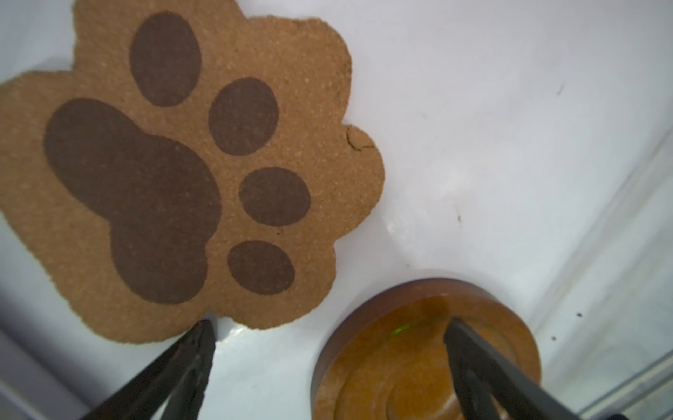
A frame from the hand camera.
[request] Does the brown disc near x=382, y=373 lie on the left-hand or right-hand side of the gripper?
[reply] right
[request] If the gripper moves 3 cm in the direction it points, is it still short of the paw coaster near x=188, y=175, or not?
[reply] no
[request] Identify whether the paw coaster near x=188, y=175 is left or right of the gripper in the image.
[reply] left
